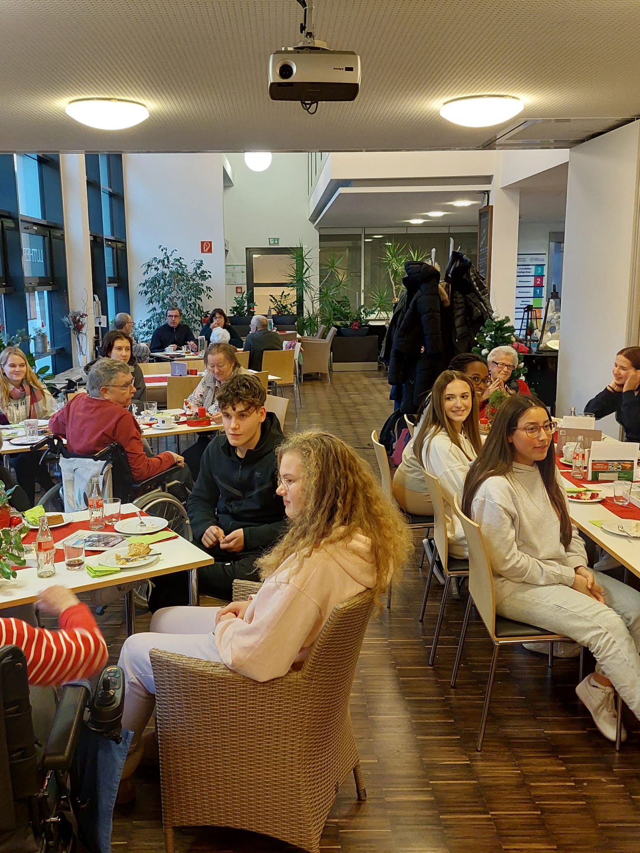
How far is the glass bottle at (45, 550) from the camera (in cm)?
282.0
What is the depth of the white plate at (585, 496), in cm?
375.2
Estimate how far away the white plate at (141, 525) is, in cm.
324.4
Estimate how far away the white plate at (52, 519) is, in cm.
330.6
